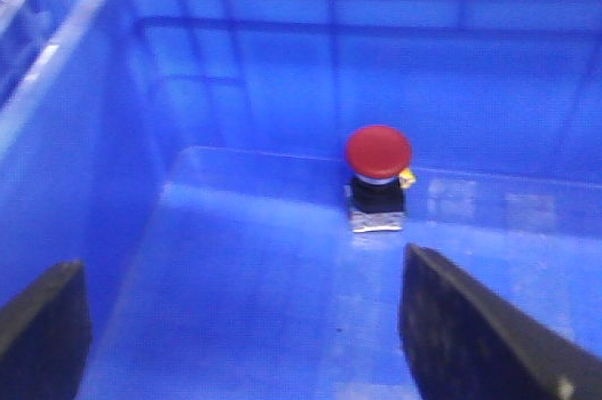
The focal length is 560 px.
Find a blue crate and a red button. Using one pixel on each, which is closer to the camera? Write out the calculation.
Blue crate: at (165, 149), depth ≈ 41.8 cm
Red button: at (377, 150), depth ≈ 32.3 cm
Comparison: 32.3 < 41.8
Closer to the camera: red button
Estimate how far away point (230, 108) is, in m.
0.398
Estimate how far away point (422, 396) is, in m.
0.107
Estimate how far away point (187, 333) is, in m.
0.347
